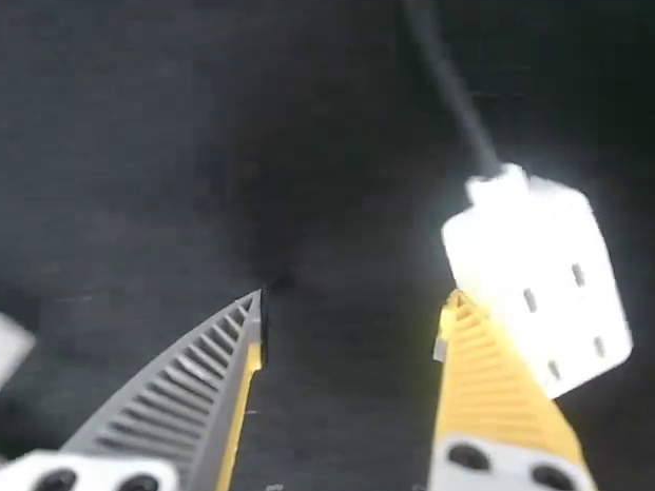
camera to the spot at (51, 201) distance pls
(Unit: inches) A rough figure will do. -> 4
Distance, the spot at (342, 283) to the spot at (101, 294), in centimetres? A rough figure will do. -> 6
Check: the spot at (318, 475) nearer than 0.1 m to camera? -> No.
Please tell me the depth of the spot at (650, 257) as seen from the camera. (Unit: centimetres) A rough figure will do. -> 13
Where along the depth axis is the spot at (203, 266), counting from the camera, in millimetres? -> 123
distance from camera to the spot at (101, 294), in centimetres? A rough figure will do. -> 12
